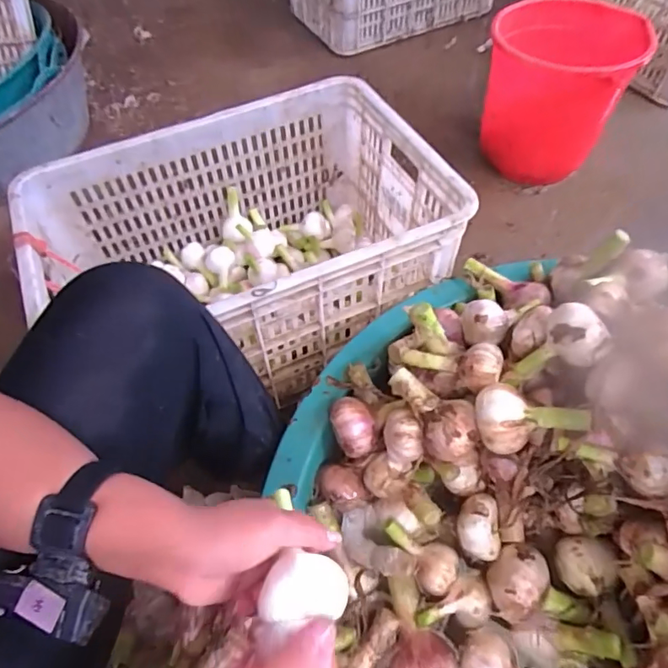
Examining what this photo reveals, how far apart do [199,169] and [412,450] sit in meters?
0.558

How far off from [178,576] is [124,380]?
0.494 ft

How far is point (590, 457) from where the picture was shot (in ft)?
1.367

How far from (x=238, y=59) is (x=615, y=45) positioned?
39.33 inches

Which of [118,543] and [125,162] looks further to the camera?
[125,162]

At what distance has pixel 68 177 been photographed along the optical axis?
70.0 cm

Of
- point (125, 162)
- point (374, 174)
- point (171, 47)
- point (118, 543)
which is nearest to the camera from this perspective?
point (118, 543)

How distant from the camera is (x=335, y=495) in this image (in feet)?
1.679

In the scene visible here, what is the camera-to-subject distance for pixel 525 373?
0.476 metres

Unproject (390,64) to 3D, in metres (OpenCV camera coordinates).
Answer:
(0.165, -0.792, 1.464)

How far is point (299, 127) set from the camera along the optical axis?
815 millimetres

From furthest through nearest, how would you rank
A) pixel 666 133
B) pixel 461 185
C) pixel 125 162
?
pixel 666 133 → pixel 125 162 → pixel 461 185

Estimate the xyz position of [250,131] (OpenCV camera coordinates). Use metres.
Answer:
(-0.131, -0.321, 0.783)

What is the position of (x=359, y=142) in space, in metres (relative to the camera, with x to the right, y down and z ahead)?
(0.043, -0.325, 0.845)

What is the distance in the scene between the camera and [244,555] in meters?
0.330

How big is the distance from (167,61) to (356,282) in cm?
111.4

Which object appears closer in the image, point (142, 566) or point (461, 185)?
point (142, 566)

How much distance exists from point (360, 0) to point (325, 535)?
54.38 inches

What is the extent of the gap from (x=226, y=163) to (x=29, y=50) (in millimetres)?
579

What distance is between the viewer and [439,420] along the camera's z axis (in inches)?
18.22

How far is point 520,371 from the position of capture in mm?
477

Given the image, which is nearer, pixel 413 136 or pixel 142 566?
pixel 142 566

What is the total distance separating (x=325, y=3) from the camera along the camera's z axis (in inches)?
54.52
